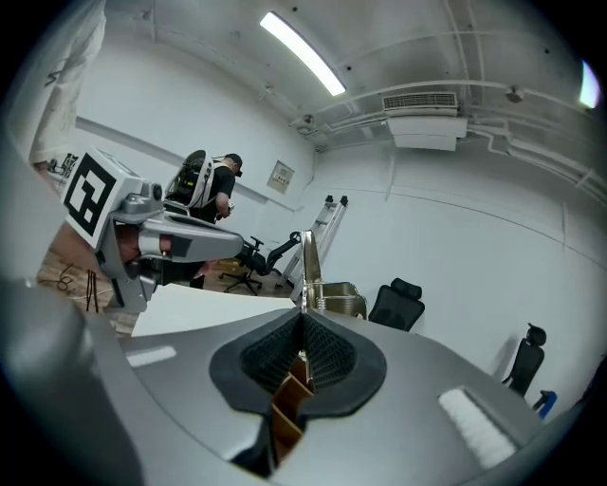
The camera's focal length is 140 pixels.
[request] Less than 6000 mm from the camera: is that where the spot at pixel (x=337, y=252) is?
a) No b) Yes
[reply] b
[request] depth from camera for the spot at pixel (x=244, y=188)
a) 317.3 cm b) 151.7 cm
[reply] a
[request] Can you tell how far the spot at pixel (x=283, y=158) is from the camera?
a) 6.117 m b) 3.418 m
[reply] b
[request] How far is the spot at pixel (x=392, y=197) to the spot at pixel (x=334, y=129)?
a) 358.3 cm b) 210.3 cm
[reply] b
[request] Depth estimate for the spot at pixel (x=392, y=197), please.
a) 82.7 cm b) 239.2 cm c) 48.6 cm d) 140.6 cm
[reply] b
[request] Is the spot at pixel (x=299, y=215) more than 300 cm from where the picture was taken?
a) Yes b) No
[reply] a
